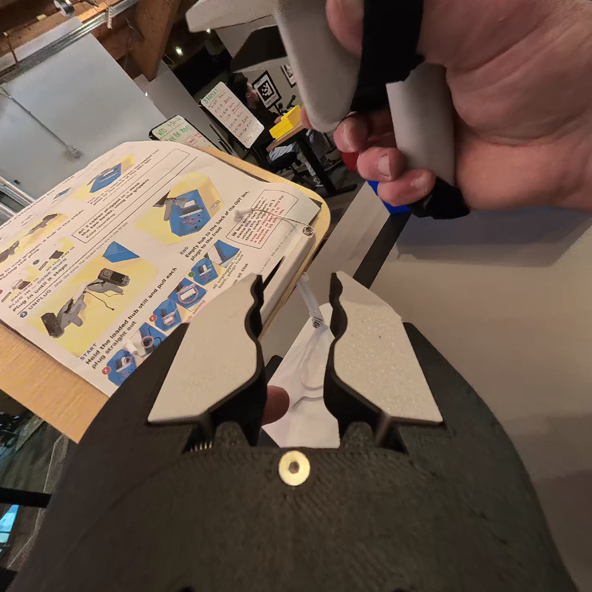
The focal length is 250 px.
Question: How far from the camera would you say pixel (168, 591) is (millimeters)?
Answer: 36 millimeters, roughly.

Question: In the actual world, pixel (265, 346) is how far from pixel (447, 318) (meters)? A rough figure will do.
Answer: Somewhere around 0.32 meters.

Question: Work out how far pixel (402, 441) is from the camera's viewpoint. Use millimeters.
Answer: 57 millimeters, roughly.

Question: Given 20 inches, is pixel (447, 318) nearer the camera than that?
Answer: Yes.

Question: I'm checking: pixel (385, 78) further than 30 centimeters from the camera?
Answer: No.

